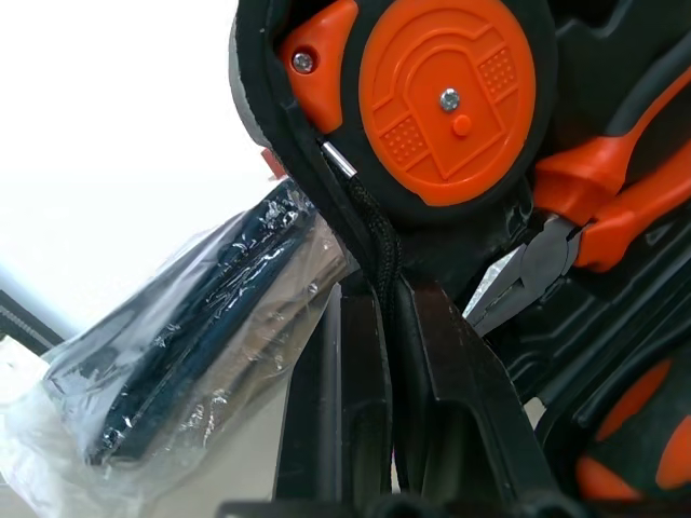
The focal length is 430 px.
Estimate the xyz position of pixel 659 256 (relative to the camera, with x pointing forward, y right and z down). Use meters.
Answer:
(0.136, 0.101, -0.001)

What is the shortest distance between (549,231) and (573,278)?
0.095 feet

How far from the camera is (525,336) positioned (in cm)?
14.0

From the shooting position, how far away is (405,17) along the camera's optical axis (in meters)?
0.080

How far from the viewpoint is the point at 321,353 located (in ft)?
0.223

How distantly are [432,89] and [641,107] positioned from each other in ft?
0.222

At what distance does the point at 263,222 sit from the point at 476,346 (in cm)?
24.5

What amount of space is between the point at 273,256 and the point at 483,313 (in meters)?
0.189

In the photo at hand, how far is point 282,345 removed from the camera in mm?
247

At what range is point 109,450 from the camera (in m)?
0.226

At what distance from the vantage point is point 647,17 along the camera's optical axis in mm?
106

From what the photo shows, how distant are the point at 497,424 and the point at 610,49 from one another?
0.329ft

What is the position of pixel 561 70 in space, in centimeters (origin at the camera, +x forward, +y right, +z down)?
(10.4, 5.4, -4.7)

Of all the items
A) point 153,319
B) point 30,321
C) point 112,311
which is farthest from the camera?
point 30,321

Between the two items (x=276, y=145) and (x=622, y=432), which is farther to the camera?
(x=622, y=432)

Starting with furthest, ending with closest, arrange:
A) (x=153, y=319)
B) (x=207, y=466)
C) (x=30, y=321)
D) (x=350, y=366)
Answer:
(x=30, y=321) > (x=153, y=319) > (x=207, y=466) > (x=350, y=366)

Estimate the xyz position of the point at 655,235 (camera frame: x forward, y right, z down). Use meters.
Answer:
(0.136, 0.100, -0.008)

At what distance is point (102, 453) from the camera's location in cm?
22.6

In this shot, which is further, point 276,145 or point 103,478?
point 103,478

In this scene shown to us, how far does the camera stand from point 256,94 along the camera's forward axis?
0.073 metres

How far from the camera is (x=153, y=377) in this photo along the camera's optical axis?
239 mm

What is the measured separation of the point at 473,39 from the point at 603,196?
6.3 cm

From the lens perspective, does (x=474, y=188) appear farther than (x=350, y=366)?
Yes
